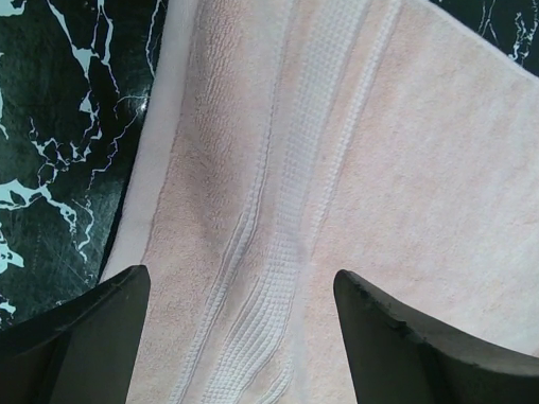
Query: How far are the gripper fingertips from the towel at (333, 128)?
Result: Around 131 mm to the towel.
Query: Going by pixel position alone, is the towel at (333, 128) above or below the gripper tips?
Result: In the image, the towel at (333, 128) is above the gripper tips.
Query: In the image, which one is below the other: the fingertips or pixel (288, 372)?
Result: Pixel (288, 372) appears below the fingertips in the image.
